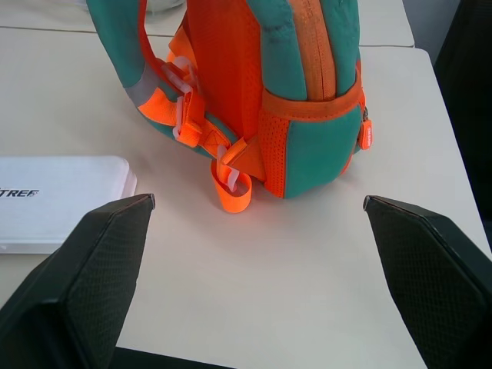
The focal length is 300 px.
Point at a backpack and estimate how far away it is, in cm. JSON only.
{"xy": [299, 91], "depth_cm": 17.0}
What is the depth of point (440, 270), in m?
0.065
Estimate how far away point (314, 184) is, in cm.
22.8
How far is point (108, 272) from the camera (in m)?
0.068
